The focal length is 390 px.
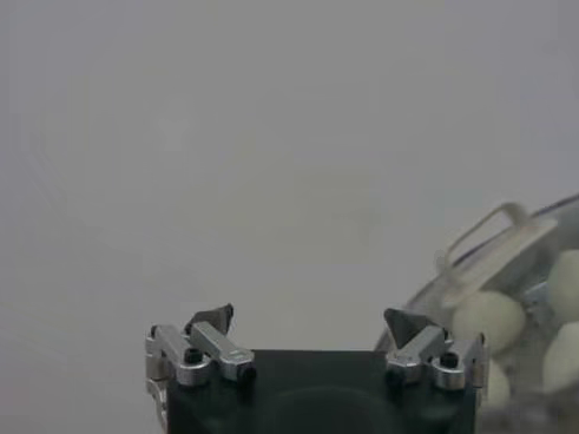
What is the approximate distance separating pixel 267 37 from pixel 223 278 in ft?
1.343

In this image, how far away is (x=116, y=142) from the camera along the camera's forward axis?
67.2cm

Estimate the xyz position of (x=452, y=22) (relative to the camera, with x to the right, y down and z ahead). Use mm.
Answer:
(254, -303, 599)

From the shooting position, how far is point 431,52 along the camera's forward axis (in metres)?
0.610

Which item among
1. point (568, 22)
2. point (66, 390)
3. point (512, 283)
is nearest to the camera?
point (512, 283)

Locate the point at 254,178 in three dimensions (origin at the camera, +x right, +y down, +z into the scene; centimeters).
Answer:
(-5.9, -6.4, 65.3)

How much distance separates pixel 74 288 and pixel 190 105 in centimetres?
37.6

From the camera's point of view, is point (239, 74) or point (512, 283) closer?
point (512, 283)

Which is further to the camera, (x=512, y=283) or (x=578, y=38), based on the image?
(x=578, y=38)

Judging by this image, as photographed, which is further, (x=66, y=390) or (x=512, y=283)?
(x=66, y=390)

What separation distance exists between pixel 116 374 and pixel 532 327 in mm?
635

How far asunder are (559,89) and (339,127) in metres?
0.343

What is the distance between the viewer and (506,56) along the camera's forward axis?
1.951 ft

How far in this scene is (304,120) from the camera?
644mm

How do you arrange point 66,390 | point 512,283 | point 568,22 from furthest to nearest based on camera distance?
point 66,390 → point 568,22 → point 512,283

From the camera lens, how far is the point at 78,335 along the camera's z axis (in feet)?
2.222

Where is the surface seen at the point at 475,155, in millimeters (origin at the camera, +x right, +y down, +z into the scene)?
(297, -99, 612)

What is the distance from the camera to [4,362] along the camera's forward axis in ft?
2.265

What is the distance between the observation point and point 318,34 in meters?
0.635

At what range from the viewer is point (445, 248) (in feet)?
2.044

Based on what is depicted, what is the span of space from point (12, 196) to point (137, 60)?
32.8 cm

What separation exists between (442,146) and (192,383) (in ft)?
1.891

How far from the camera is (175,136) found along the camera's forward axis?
66.4 centimetres
